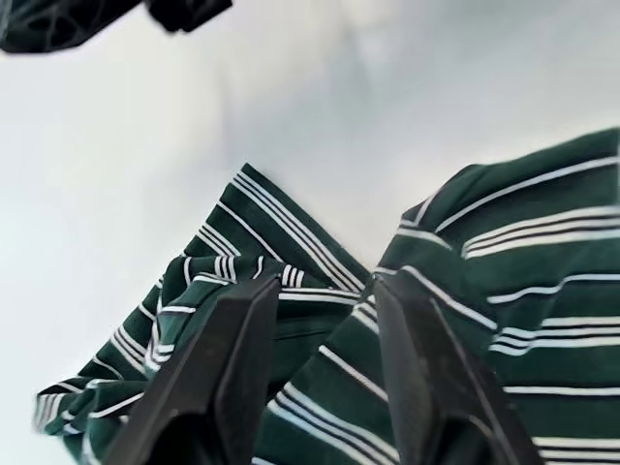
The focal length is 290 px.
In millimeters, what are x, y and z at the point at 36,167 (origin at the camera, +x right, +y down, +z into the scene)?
(-251, -77, 260)

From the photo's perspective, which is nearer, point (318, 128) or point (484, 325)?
point (484, 325)

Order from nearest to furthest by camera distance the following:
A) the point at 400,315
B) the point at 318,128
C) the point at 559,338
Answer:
the point at 400,315
the point at 559,338
the point at 318,128

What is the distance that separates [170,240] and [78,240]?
0.275 ft

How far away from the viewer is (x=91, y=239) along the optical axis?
0.694 feet

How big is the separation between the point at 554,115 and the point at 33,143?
404mm

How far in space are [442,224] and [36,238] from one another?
295 mm

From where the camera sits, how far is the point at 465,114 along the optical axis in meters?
0.153

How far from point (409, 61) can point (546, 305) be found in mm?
150

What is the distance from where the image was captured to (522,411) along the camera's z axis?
0.107 meters

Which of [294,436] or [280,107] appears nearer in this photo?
[294,436]

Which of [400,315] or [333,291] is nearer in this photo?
[400,315]

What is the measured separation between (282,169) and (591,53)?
0.549 ft

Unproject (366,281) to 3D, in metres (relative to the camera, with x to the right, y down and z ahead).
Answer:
(0.024, 0.014, 0.142)

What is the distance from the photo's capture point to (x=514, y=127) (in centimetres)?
14.2

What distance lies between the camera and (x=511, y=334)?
0.359ft

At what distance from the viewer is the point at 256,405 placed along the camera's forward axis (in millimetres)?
72

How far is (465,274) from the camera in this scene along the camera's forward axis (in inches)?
4.61

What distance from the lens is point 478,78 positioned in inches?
6.14

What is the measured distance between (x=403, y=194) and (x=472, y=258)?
0.050 metres

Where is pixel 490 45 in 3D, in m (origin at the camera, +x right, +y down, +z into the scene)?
(0.094, -0.113, 0.159)

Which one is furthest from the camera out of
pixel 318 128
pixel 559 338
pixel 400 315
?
pixel 318 128

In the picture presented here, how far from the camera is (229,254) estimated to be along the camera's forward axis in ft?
0.567
